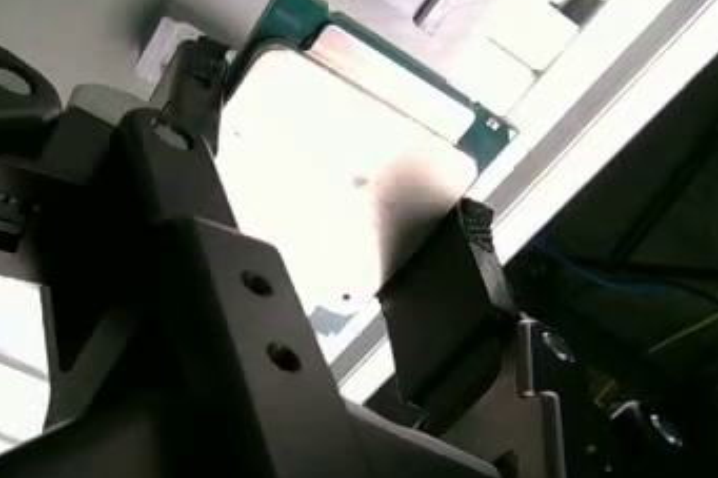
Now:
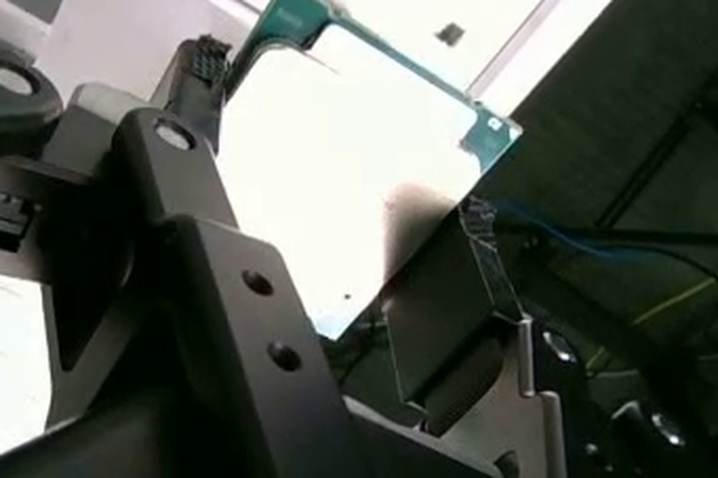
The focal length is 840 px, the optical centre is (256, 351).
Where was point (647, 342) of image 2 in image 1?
[660, 373]
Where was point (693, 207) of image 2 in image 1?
[712, 235]
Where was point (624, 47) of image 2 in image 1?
hidden
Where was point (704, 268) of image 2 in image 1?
out of view
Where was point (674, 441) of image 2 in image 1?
on the gripper
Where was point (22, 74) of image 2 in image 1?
on the gripper
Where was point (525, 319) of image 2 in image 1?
on the gripper
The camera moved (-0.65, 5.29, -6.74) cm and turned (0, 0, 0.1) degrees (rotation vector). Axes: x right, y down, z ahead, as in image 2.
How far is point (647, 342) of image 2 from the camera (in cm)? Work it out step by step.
Match in image 1: (660, 373)
Lens distortion: small
Corrected for the turn = (660, 373) rotated by (0, 0, -0.1) degrees = (660, 372)
Parallax in y = 372 - 342 = 30 px
Pixels from centre = 372 - 351 = 21 px
Depth = (focal length × move down - pixels from centre × move ahead) / parallax = (840 × 5.29 - 21 × (-6.74)) / 30 = (4443.6 - (-141.54)) / 30 = 4585.14 / 30 = 152.8 cm
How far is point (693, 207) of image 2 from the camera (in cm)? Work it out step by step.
Match in image 1: (712, 235)
Lens distortion: small
Corrected for the turn = (712, 235) rotated by (0, 0, -0.1) degrees = (712, 234)
Parallax in y = 234 - 207 = 27 px
Pixels from centre = 234 - 351 = -117 px
Depth = (focal length × move down - pixels from centre × move ahead) / parallax = (840 × 5.29 - (-117) × (-6.74)) / 27 = (4443.6 - 788.58) / 27 = 3655.02 / 27 = 135.4 cm
